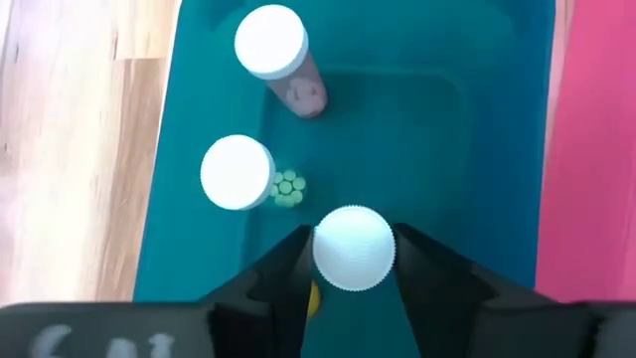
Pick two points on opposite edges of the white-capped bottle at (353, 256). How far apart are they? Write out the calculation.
Actual size ≈ 2.7 cm
Edge pixels: (353, 205), (353, 290)
Size in pixels = 290 - 205 = 85 px
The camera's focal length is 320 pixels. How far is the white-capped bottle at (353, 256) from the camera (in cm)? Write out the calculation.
Depth = focal length * actual size / size in pixels = 320 * 2.7 / 85 = 10.2 cm
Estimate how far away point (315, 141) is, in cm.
17.5
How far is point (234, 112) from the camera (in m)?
0.153
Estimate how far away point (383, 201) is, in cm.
16.6
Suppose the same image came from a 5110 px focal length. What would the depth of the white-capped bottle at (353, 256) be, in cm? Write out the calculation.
Depth = focal length * actual size / size in pixels = 5110 * 2.7 / 85 = 162.3 cm
